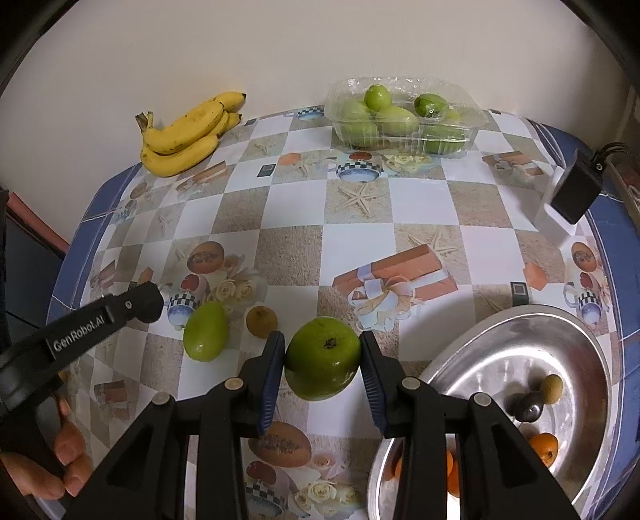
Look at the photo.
What's the distance from my viewpoint to the metal tray, in mm? Answer in a sentence.
The camera is 144mm from the metal tray.
What's the distance from my viewpoint to the boxed green fruit near [394, 109], in mm? Answer in a sentence.
The camera is 236mm from the boxed green fruit near [394, 109].
What's the distance from my viewpoint to the large green fruit near [323, 353], in mm? Answer in a sentence.
The camera is 99mm from the large green fruit near [323, 353].
From this photo, how wide is the large green fruit near [323, 353], in mm? Tell me briefly.
Approximately 33mm.
